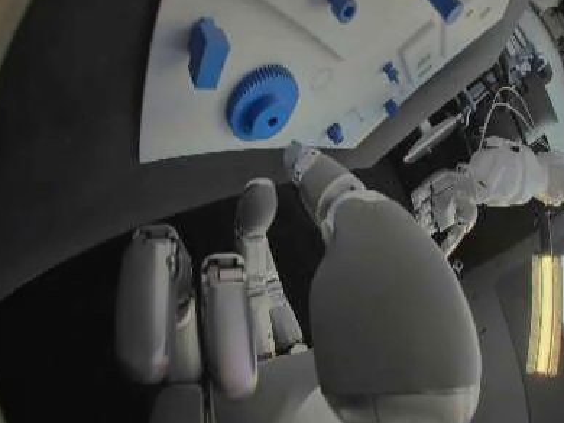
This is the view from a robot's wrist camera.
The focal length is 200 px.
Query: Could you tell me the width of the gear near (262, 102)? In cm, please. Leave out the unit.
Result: 5.5
